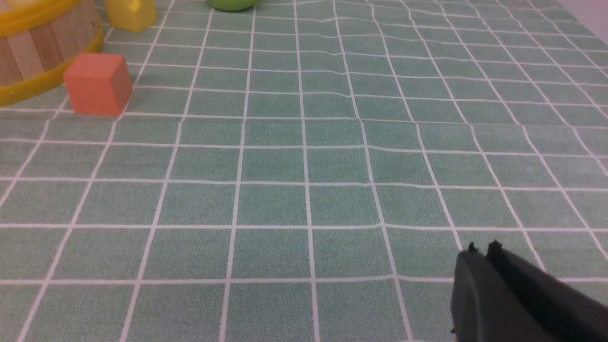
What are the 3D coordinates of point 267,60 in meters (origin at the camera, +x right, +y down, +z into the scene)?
(-0.045, -0.119, 0.431)

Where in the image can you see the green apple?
(230, 5)

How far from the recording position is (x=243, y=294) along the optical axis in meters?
0.24

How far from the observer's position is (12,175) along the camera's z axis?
28.9 centimetres

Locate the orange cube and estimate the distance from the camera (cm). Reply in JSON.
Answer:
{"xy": [98, 83], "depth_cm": 32.4}

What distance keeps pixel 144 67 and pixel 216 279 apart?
0.25 metres

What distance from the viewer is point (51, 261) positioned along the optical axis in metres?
0.24

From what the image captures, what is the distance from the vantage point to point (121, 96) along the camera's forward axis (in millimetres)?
344

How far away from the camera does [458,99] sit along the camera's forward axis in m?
0.40

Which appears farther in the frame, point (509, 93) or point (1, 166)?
point (509, 93)

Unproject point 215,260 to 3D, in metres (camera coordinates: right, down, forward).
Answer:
(-0.057, 0.047, 0.252)

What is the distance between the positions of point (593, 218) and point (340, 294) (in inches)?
7.58

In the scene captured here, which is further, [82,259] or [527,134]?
[527,134]

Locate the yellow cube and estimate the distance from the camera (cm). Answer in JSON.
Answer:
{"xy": [129, 14], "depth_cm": 43.7}

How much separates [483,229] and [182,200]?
19.9 centimetres

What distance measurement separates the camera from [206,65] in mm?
413

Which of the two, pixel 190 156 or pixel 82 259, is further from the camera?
pixel 190 156

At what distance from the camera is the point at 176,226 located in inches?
10.55

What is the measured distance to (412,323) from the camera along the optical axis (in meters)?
0.23

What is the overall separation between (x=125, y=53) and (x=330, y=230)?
0.28 meters
